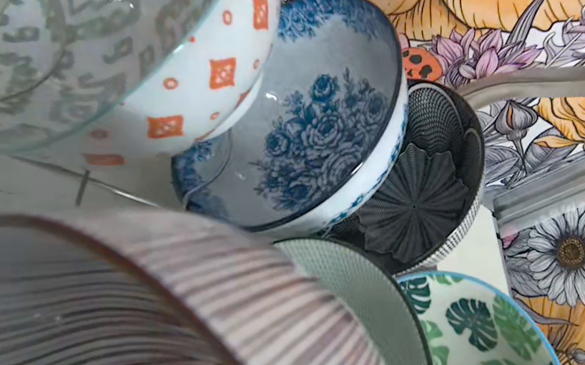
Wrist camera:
Input: Please tell me the depth of pixel (267,171) as seen from the camera. In cm, please.
Output: 26.1
Input: Does the camera see pixel (533,280) from a shorter distance than pixel (267,142)? True or false?
Output: false
Input: What's nearer the camera in this picture, pixel (578,313) or pixel (144,108)?
Output: pixel (144,108)
Input: From the camera, how far is pixel (214,158)? In cm, please.
Output: 25.0
Input: Report the depth value at pixel (428,163). In cm, please.
Output: 29.4
Input: How far would I have to move to get from pixel (428,163) to pixel (214,158) in a straight line? In cm, please.
Output: 12.9
